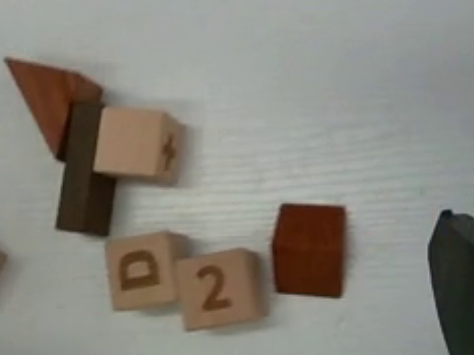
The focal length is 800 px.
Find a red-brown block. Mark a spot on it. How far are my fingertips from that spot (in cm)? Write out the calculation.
Where the fingertips would meet: pixel (194, 231), depth ≈ 14.9 cm
Red-brown block: pixel (311, 228), depth ≈ 33.9 cm
Ahead = object depth − fingertip depth = 33.9 − 14.9 = 19.0 cm
Right of the fingertips ≈ 5.0 cm
Down from the fingertips ≈ 2.6 cm
Distance = √(ahead² + right² + down²) = √(19.0² + 5.0² + 2.6²) = 19.8 cm
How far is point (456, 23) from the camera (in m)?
0.352
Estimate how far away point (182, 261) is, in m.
0.334
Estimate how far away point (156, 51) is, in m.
0.389
